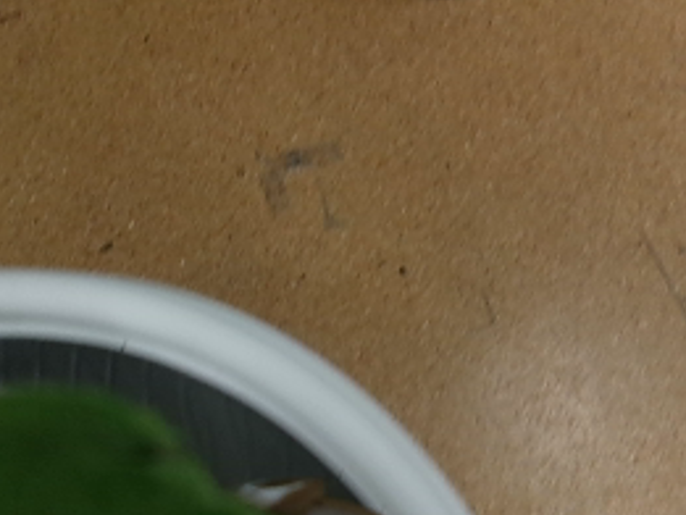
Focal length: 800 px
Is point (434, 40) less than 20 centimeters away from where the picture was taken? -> no
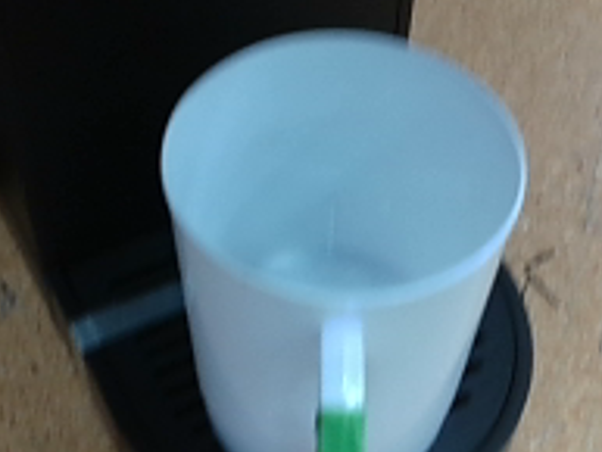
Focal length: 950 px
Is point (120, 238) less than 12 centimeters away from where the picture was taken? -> no
